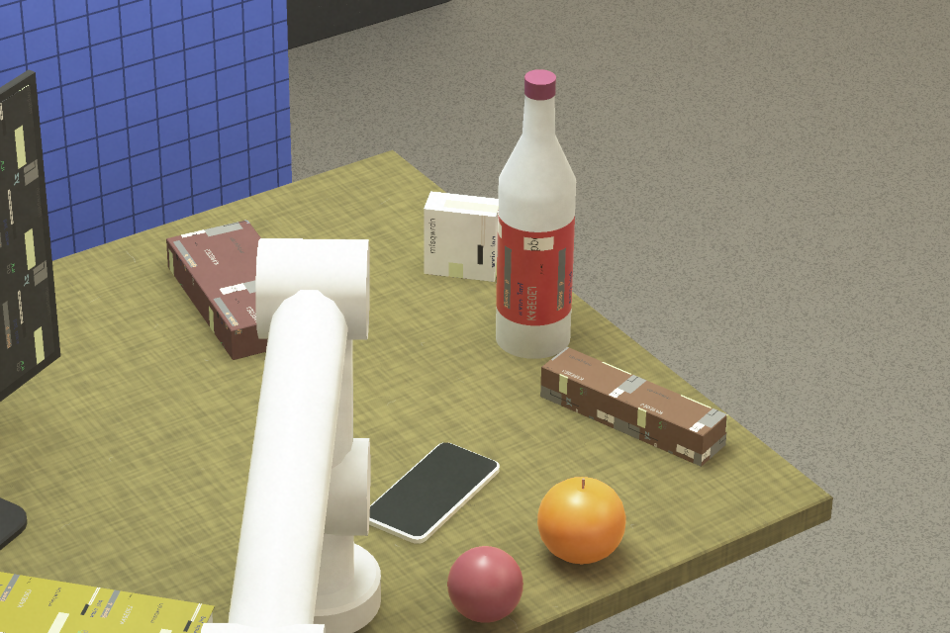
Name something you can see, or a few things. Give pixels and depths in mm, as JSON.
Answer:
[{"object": "phone", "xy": [431, 493], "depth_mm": 2514}, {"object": "bottle", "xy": [535, 232], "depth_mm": 2629}]

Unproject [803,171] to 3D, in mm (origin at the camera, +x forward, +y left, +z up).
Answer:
(4243, -515, 228)

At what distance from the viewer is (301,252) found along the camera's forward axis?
7.286 ft

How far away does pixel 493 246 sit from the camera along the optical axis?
9.200 ft

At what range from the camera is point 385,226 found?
291.8cm

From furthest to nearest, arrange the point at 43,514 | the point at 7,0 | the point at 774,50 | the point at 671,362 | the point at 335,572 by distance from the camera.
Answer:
the point at 774,50 → the point at 671,362 → the point at 7,0 → the point at 43,514 → the point at 335,572

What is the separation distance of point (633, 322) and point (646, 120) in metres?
0.590

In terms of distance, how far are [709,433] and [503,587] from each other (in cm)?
31.9

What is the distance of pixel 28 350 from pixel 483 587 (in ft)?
1.678

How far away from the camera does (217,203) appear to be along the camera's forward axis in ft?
10.742

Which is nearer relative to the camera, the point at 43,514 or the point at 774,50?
the point at 43,514

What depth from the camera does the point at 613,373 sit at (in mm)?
2629

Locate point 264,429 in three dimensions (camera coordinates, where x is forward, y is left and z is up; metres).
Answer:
(2.130, 0.166, -0.089)

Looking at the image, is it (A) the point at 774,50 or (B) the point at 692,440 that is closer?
(B) the point at 692,440

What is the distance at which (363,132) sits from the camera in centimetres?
433.0

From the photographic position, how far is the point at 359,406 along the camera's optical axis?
2642 millimetres

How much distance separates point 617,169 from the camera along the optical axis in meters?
4.241

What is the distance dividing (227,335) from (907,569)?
44.08 inches
